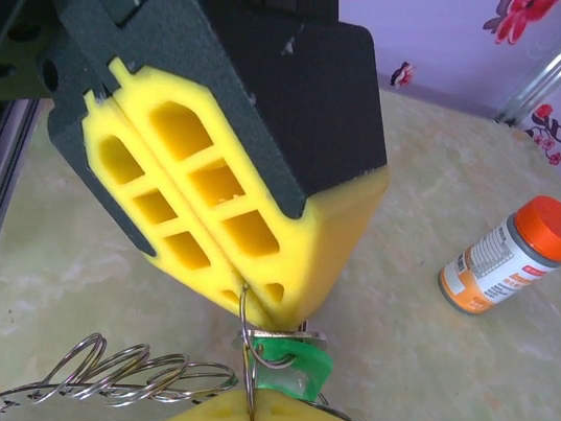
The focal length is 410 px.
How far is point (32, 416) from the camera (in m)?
0.135
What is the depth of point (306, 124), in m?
0.069
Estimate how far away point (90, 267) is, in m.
0.277
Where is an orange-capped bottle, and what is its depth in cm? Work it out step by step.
Location: (532, 242)
Opposite edges: (493, 229), (529, 283)
Apparent size = √((529 − 493)² + (283 − 229)²) = 65 px
Actual size ≈ 5.0 cm
Distance = focal length × actual size / apparent size = 410 × 5.0 / 65 = 31.5 cm
